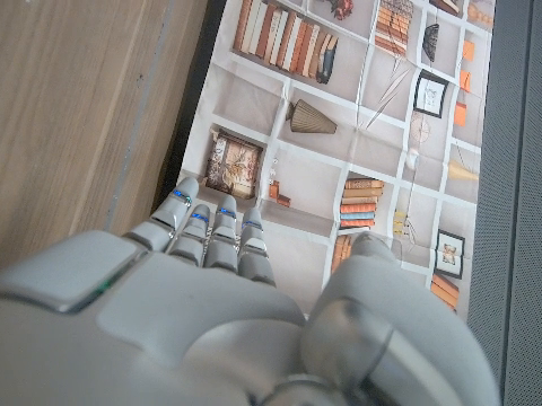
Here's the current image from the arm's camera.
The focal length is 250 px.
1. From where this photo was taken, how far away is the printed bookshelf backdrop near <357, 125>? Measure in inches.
Roughly 26.5in.
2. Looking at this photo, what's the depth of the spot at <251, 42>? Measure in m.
0.619m, roughly.
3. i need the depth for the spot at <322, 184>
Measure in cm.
It's about 64.2cm away.
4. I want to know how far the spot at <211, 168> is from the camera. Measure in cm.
The spot at <211, 168> sits about 56.4cm away.
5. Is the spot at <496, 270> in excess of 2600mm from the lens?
No
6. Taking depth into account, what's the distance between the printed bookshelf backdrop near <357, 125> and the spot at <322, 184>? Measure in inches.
approx 7.0in
